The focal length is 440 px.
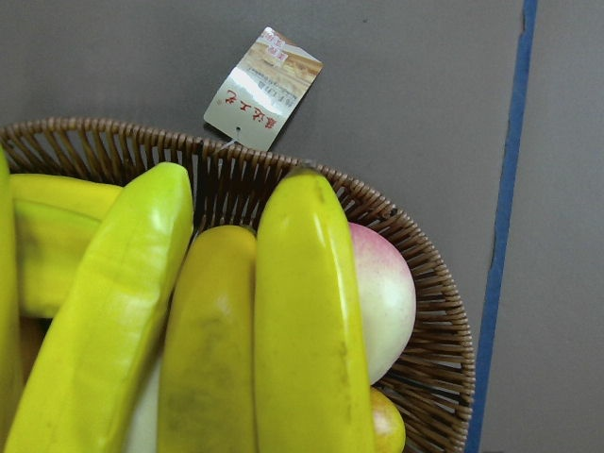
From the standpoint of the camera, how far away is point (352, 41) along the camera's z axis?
27.7 cm

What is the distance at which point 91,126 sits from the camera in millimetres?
212

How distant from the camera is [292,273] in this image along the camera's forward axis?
6.03 inches

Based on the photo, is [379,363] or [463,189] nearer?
[379,363]

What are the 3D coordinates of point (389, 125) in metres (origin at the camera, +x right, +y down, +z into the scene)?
(0.055, -0.063, 0.279)

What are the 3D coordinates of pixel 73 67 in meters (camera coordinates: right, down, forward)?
(-0.135, -0.093, 0.256)

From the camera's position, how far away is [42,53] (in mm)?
254

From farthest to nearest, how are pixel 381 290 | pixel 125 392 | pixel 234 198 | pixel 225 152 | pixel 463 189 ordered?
1. pixel 463 189
2. pixel 234 198
3. pixel 225 152
4. pixel 381 290
5. pixel 125 392

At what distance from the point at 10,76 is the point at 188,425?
224 millimetres

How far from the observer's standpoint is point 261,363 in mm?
155

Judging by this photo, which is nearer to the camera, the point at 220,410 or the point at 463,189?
the point at 220,410

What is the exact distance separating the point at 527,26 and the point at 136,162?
0.874 ft

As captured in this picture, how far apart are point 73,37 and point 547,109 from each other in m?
0.30

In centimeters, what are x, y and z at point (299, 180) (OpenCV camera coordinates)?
(-0.1, -1.7, 16.6)

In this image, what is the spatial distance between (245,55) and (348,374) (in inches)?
7.82

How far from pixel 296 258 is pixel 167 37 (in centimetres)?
18.4

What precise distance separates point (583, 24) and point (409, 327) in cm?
25.6

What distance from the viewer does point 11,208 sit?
17.6 cm

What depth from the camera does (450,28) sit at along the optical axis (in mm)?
286

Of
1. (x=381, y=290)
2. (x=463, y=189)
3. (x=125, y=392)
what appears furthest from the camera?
(x=463, y=189)

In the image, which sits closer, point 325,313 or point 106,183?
point 325,313

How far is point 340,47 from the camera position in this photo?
0.907 feet

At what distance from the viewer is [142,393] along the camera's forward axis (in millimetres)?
162
